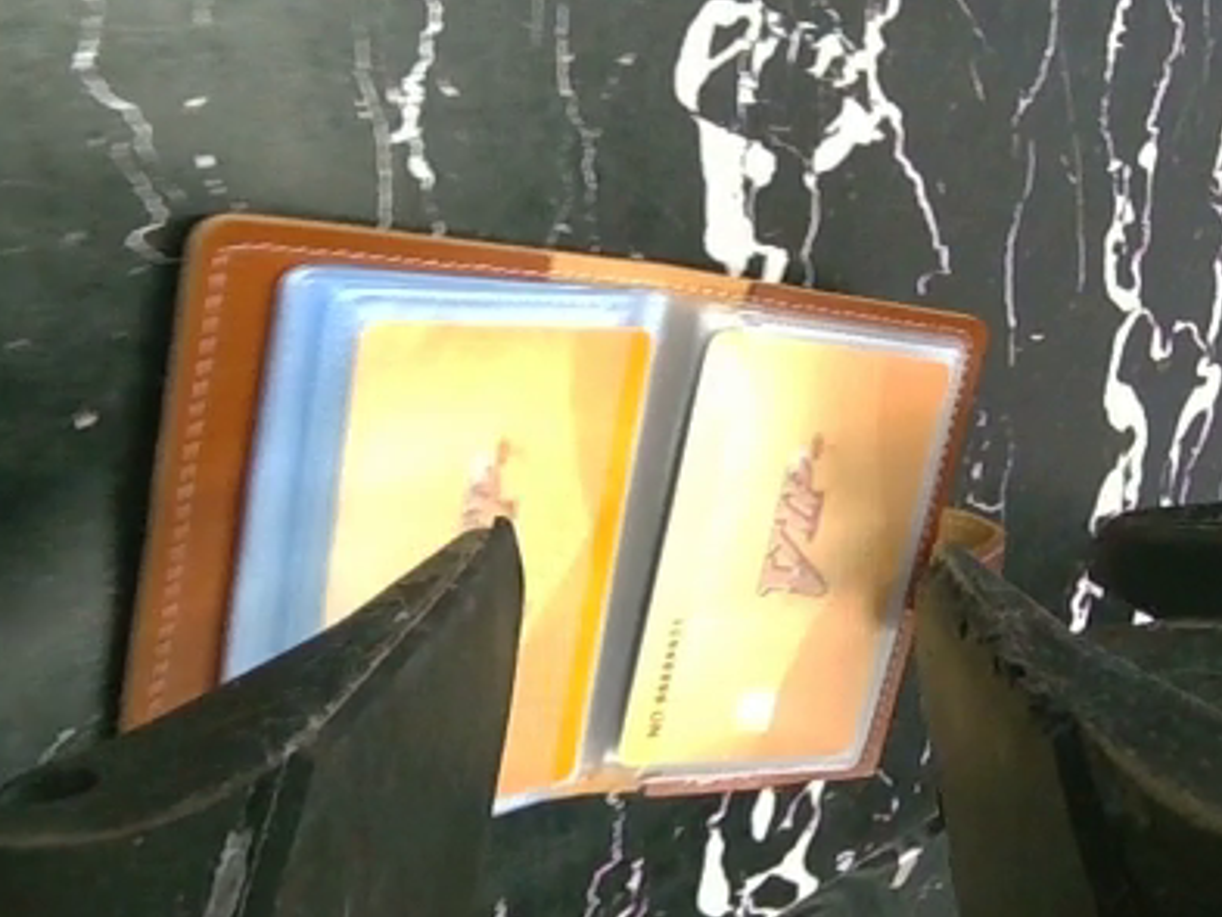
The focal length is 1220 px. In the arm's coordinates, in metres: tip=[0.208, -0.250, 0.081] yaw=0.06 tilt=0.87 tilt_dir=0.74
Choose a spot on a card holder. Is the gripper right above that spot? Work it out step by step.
Card holder: at (719, 455)
Spot straight below the gripper: (472, 428)
Gap right in the image ≈ 0.047 m
Gap up in the image ≈ -0.017 m
Image right, in the arm's axes = (cos(yaw), sin(yaw)) = (cos(0.06), sin(0.06)) = (0.998, 0.060)
Image up, in the arm's axes = (-sin(yaw), cos(yaw)) = (-0.060, 0.998)
Move = gap right * image right + gap up * image up = 0.047 * (0.998, 0.060) + (-0.017) * (-0.060, 0.998) = (0.048, -0.014) m
Target = tip + move = (0.208, -0.250) + (0.048, -0.014) = (0.256, -0.264) m
Distance to move = sqrt(0.048^2 + (-0.014)^2) = 0.050 m
Lined up (within 0.02 m)? 0.050 >= 0.02, so no
